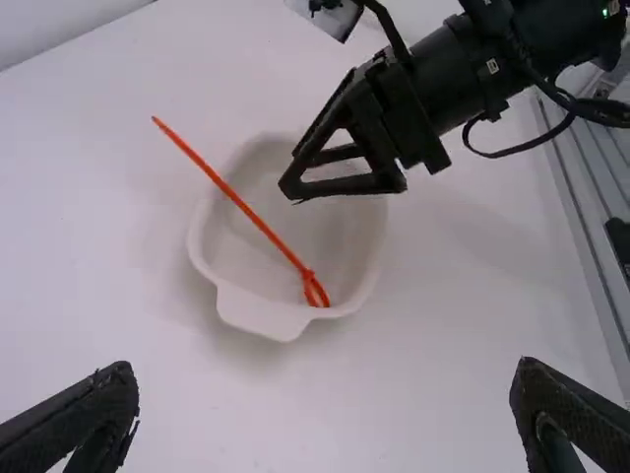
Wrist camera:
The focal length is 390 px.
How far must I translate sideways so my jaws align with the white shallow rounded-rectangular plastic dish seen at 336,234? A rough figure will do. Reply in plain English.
Close to 1 centimeter to the right.
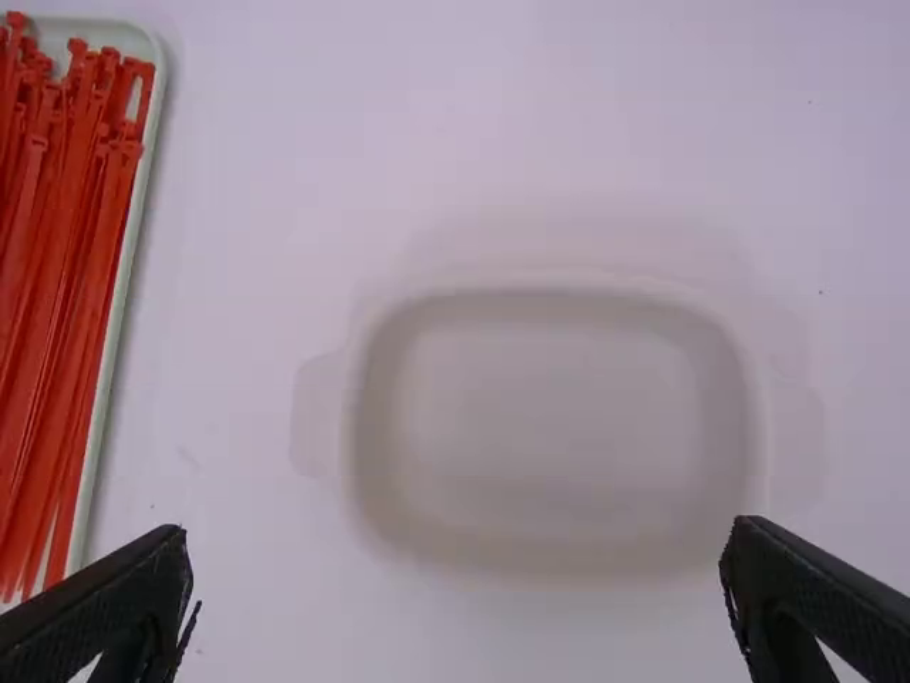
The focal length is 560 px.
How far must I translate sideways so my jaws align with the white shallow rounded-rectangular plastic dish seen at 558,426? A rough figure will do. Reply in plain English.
Close to 5 centimeters to the right.
